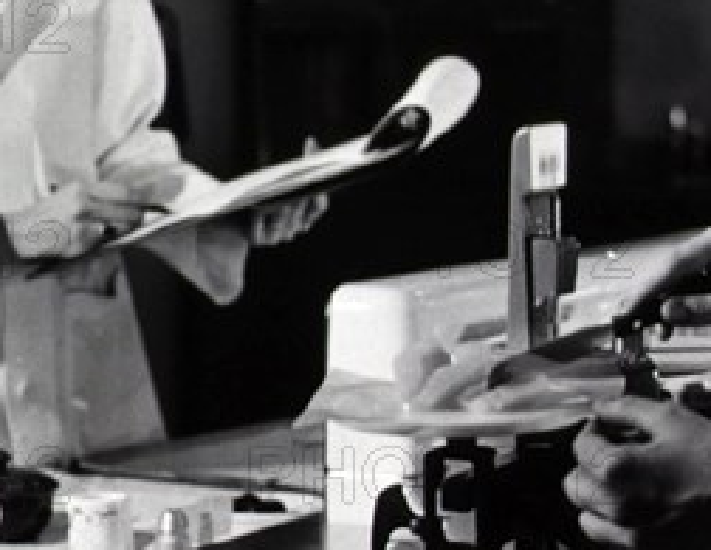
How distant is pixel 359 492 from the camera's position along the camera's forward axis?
108 inches

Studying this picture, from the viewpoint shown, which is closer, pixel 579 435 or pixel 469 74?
pixel 579 435

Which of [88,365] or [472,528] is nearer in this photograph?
[472,528]

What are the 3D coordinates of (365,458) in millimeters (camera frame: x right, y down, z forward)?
(12, 212, 2740)

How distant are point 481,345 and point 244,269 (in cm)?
94

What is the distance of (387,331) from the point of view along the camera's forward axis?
2.66 meters

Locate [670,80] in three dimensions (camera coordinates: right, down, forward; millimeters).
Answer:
(782, -484, 5817)

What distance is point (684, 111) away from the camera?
583cm

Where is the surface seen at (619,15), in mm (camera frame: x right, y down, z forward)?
(636, -627, 5646)

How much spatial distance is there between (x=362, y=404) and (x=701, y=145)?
423cm

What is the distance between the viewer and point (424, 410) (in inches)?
66.8

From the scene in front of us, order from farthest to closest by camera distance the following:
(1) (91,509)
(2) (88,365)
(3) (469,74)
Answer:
(3) (469,74) → (2) (88,365) → (1) (91,509)

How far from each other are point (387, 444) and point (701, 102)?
3284mm

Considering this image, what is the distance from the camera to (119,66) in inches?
132

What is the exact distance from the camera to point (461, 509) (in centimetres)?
173

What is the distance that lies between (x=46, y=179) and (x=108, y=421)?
0.40 m

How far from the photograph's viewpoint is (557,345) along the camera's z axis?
182cm

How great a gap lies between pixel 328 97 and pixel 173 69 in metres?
0.91

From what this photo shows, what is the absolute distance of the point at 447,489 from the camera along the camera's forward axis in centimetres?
173

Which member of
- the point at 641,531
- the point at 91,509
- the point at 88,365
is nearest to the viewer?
the point at 641,531

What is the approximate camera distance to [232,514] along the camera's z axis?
2832 mm

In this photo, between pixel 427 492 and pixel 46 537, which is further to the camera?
pixel 46 537

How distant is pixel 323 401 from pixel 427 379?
13cm
